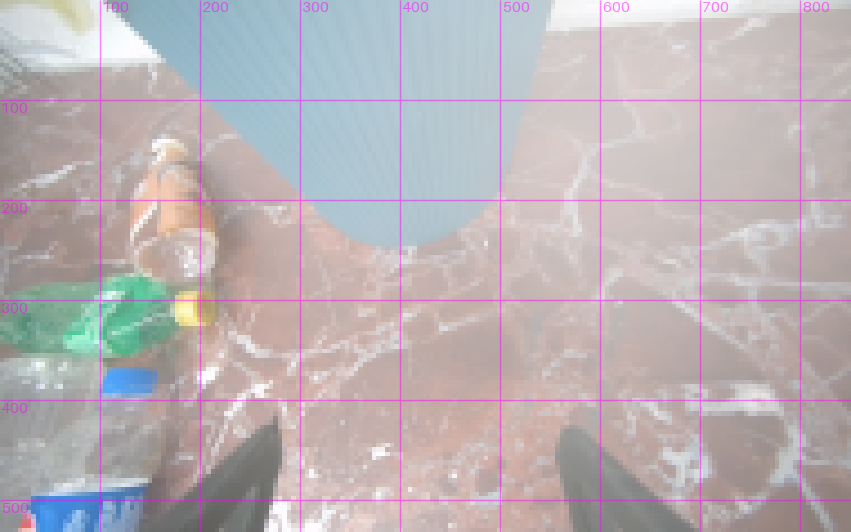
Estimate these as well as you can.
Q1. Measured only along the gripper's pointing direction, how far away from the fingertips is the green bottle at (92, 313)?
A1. about 13.9 centimeters

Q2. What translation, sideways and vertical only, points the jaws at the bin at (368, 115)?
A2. 1.7 centimeters left, 8.4 centimeters up

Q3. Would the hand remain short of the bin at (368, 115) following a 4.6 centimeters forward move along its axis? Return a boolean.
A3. true

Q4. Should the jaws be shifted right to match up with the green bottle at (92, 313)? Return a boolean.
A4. false

